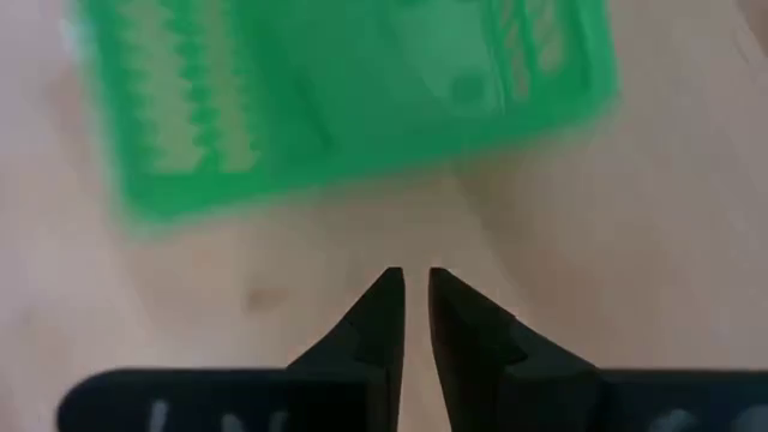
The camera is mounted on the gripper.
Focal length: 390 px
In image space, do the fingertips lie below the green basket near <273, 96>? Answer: Yes.
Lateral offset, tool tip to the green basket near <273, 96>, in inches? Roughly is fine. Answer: Left 2 in.
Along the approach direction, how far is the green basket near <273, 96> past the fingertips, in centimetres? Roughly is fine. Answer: Around 5 cm.
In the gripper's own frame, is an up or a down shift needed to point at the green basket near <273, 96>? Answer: Up.
